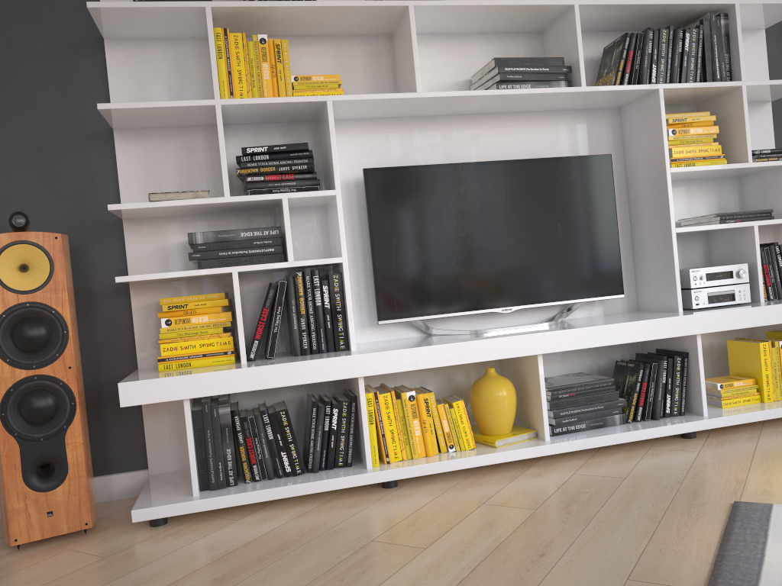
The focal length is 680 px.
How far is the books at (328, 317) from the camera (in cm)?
265.0
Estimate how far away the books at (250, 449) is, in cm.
249.4
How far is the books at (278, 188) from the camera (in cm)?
260.1
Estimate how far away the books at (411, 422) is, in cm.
260.4
